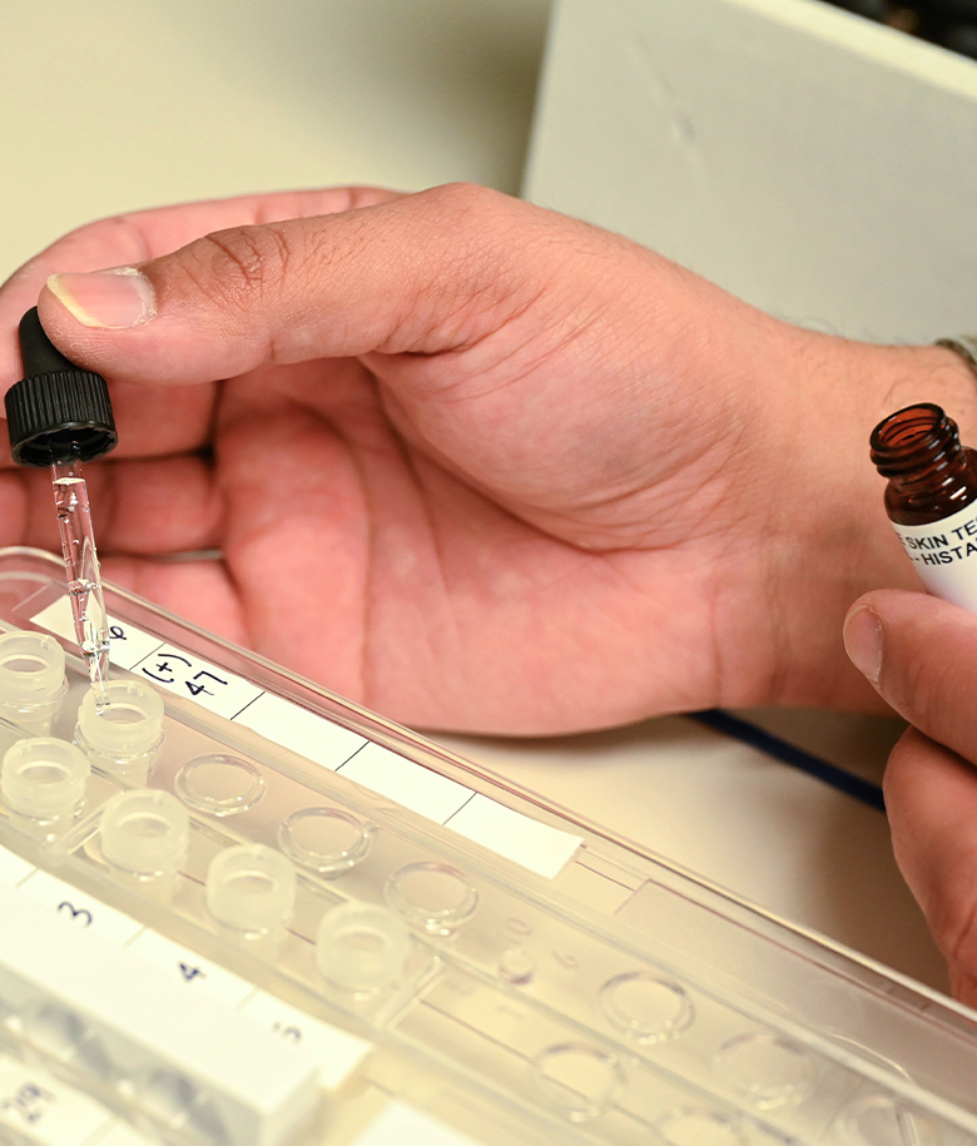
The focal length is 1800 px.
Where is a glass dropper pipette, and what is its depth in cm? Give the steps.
Position in the image: (82, 570)
Endpoints: (64, 457), (102, 708)
Apparent span = √((102 - 64)² + (708 - 457)²) = 254 px
Real span ≈ 3.7 cm
Depth = focal length × real span / apparent span = 1800 × 3.7 / 254 = 26.2 cm
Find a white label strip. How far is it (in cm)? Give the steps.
Position in the image: (331, 748)
Endpoints: (40, 613), (566, 858)
Apparent span = √((566 - 40)² + (858 - 613)²) = 580 px
Real span ≈ 8.2 cm
Depth = focal length × real span / apparent span = 1800 × 8.2 / 580 = 25.4 cm
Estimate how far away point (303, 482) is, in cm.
32.8
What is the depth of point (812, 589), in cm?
32.0
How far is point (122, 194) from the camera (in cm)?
39.8
